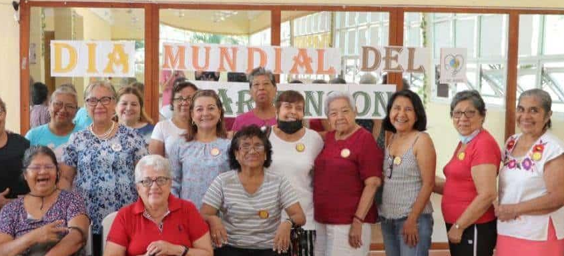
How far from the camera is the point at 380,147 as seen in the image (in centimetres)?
410

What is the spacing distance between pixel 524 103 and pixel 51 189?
85.4 inches

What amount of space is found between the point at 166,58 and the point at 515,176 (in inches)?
105

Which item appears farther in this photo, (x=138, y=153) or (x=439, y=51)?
(x=439, y=51)

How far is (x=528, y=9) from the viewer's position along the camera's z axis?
522cm

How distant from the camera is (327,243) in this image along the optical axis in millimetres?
3651

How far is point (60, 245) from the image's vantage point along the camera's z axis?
3.07m

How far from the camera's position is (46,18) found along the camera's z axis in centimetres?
487

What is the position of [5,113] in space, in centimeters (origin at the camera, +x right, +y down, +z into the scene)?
(-134, -7, 342)

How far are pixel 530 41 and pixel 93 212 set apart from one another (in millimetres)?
3546

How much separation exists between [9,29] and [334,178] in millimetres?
2665

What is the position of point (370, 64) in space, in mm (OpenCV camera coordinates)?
(637, -460, 5123)

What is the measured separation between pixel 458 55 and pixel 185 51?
6.52 ft

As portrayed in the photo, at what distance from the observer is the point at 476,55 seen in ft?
17.2

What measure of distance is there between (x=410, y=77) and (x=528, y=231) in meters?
2.20

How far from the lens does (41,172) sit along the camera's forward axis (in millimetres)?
3087

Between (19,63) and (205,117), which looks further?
(19,63)

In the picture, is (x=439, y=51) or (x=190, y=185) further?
(x=439, y=51)

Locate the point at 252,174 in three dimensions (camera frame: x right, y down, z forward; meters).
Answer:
(-0.14, 0.22, 3.35)

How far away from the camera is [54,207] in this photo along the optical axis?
314 cm

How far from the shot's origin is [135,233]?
10.1ft
